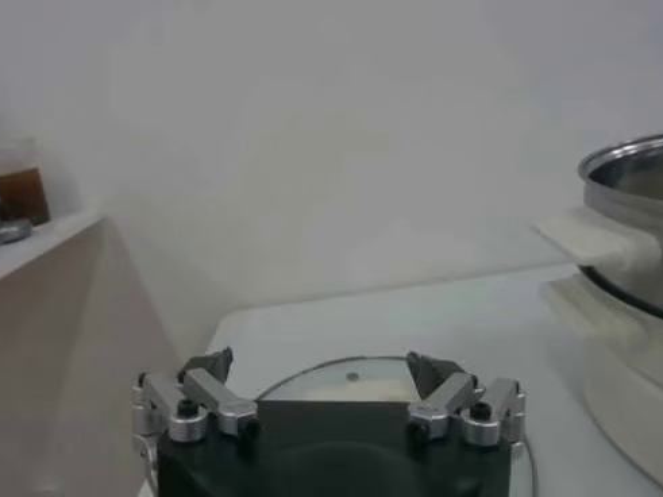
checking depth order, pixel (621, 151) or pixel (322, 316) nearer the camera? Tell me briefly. Pixel (621, 151).
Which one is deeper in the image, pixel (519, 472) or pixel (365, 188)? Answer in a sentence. Pixel (365, 188) lies farther out.
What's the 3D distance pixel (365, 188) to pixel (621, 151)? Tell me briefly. Straight line: 33.4cm.
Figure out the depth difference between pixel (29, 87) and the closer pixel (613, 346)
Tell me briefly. Looks like 30.6cm.
